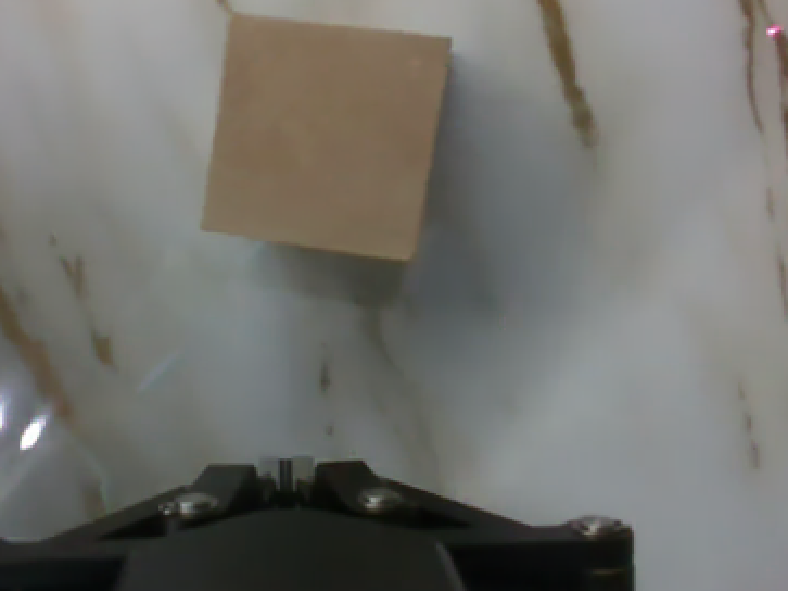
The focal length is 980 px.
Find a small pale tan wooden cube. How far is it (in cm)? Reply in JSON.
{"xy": [328, 87], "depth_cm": 24.6}
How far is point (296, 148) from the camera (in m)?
0.25
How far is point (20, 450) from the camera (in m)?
0.34
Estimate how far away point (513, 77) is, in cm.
30.8
